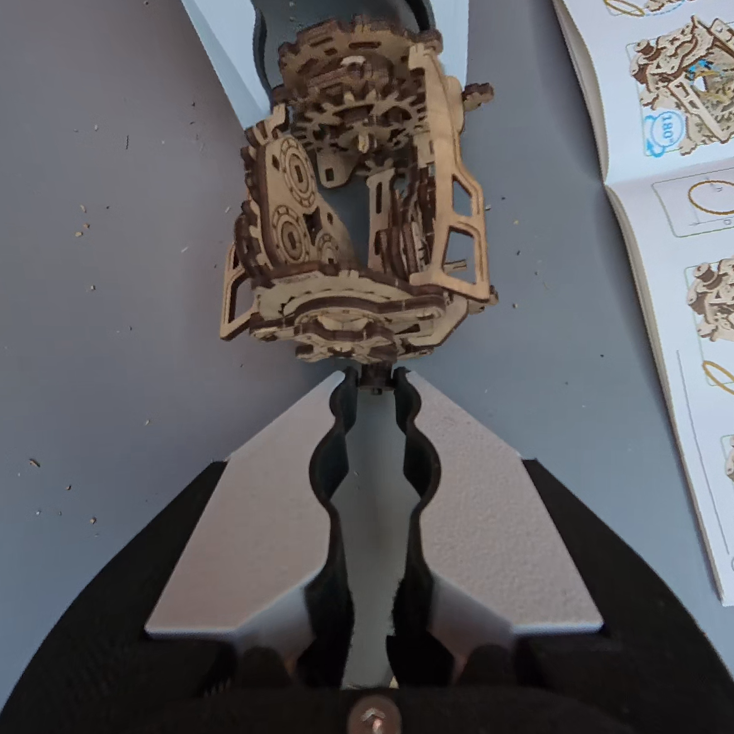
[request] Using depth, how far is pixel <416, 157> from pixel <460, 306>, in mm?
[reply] around 43mm
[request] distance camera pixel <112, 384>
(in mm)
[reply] around 180mm
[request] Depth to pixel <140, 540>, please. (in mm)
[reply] around 76mm
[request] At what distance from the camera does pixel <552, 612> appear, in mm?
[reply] around 61mm
